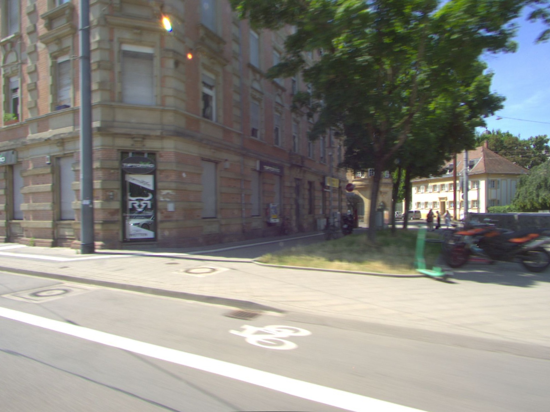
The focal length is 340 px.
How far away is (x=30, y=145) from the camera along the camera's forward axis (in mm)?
13446

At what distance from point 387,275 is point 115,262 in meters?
6.98

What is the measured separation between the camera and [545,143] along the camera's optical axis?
8042cm

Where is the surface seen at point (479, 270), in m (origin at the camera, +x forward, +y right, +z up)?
(8.29, 5.00, -1.53)

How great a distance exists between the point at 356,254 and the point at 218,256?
167 inches

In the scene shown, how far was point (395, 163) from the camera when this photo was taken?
15270 millimetres

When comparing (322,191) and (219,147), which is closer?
(219,147)

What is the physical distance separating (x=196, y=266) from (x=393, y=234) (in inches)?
460

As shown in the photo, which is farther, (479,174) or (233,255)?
(479,174)

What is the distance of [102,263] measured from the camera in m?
8.79

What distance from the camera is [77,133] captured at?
1186 centimetres

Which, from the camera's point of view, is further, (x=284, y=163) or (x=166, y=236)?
(x=284, y=163)

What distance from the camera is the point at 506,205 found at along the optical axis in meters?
57.7

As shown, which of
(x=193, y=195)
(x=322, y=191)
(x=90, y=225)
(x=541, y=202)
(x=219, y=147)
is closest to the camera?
(x=90, y=225)

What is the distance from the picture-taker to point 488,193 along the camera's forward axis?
185ft

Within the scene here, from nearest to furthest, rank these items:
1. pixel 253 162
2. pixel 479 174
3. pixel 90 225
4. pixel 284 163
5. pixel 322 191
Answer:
pixel 90 225 < pixel 253 162 < pixel 284 163 < pixel 322 191 < pixel 479 174

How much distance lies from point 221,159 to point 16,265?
8.24 meters

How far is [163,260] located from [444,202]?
218 feet

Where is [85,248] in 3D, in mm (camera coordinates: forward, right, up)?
(10509, -5978, -1280)

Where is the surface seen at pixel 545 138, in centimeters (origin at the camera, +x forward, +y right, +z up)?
(8083, 6380, 1539)

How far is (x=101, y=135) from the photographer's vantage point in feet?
37.9

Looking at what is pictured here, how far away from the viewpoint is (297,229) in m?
22.9

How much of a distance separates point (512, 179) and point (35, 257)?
223 feet
